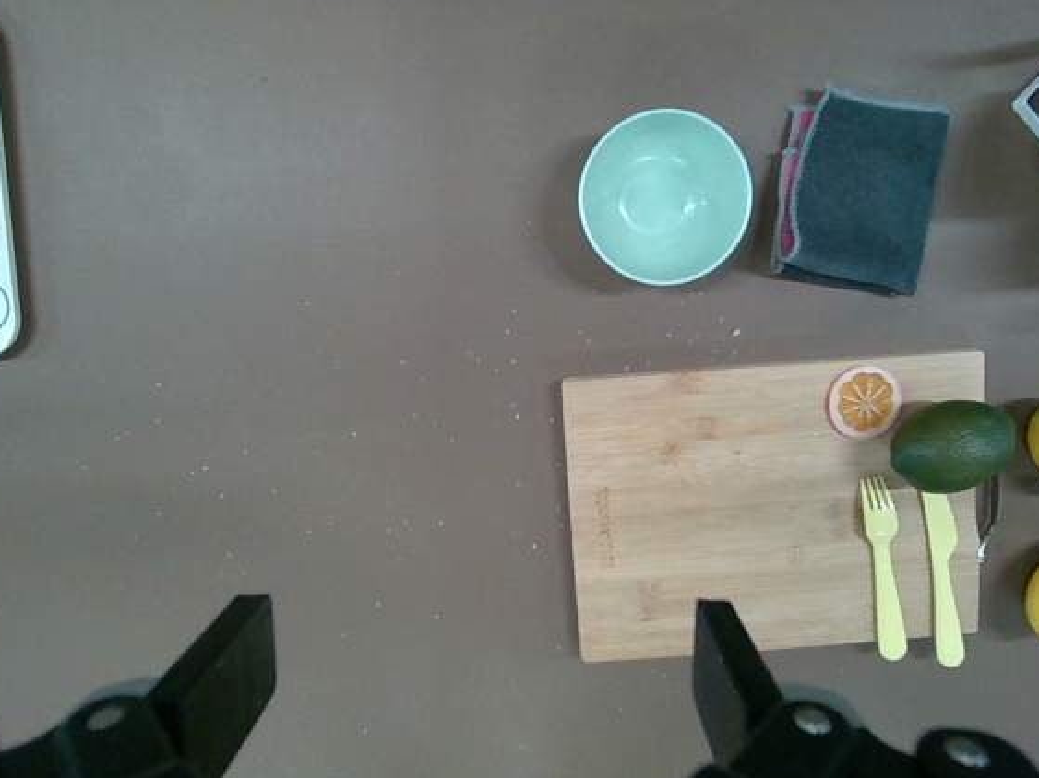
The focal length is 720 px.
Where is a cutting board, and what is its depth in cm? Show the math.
Pixel: (711, 478)
Edge pixels: (771, 365), (791, 645)
Span in pixels = sqrt((791 - 771)^2 + (645 - 365)^2) = 281 px
Actual span ≈ 23.4 cm
Depth = focal length * actual span / span in pixels = 720 * 23.4 / 281 = 60.0 cm
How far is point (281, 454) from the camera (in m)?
0.579
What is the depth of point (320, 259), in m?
0.555
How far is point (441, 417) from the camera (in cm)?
57.3
